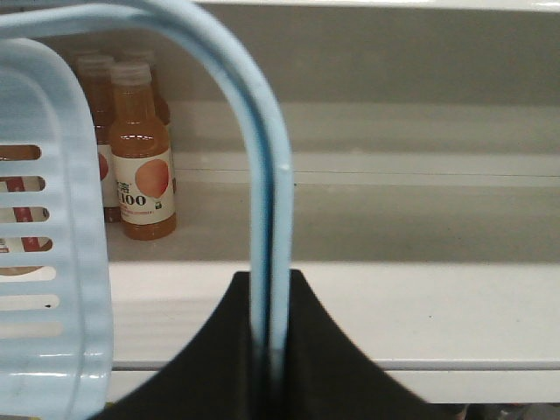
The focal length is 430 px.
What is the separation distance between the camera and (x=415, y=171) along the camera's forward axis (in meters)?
0.657

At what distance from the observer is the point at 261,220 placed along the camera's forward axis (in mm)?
97

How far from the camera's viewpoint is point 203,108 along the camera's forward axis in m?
0.613

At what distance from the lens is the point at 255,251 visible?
0.326 ft

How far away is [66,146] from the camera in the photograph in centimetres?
21.3

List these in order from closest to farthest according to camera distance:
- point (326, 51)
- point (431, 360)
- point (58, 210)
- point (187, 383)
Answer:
1. point (187, 383)
2. point (58, 210)
3. point (431, 360)
4. point (326, 51)

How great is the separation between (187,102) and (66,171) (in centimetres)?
40.3

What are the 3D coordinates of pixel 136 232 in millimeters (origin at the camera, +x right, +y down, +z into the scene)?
(-162, 50, 524)

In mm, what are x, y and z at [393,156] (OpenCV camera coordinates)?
(184, -53, 648)

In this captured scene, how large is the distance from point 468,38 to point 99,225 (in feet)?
1.741

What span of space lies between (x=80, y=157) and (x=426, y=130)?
52.8 cm

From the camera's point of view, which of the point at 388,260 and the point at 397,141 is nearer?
the point at 388,260

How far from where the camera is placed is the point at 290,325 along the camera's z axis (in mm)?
90

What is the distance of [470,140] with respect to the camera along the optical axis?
635 millimetres

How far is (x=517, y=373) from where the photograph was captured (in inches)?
14.04

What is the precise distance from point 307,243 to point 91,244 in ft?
1.080

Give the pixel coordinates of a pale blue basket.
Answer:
(52, 263)

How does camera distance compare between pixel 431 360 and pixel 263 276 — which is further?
pixel 431 360
